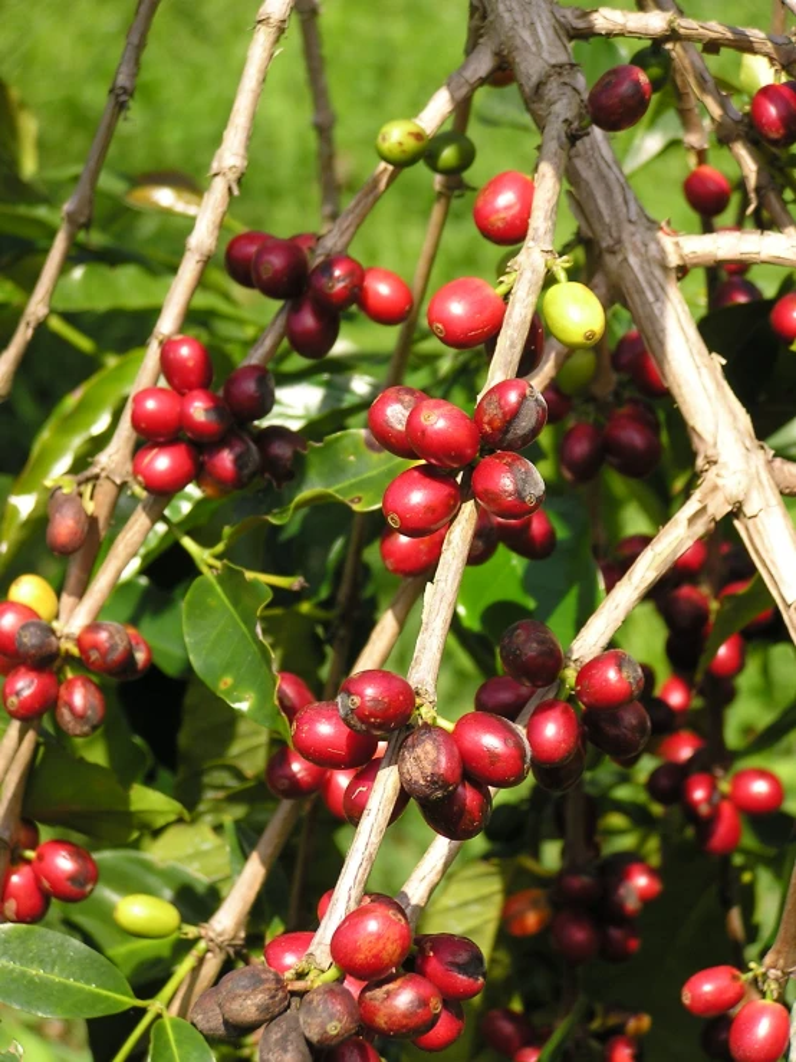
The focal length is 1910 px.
1. How broad is the cluster of coffee cherries at [443, 466]?
A. 8 centimeters
B. 4 centimeters
C. 17 centimeters
D. 2 centimeters
B. 4 centimeters
2. Would the green coffee cherry at [147, 916] go between two walls 2 centimeters apart?
A. No
B. Yes
B. Yes
3. Of the red coffee cherry at [329, 737] and the green coffee cherry at [147, 916], which has the smaller depth?
A. the red coffee cherry
B. the green coffee cherry
A. the red coffee cherry
4. When you look at this picture and think about how far things are from the camera, which would you say is nearer, the green leaf at [232, 641] or the cluster of coffee cherries at [443, 466]?
A. the cluster of coffee cherries
B. the green leaf
A. the cluster of coffee cherries
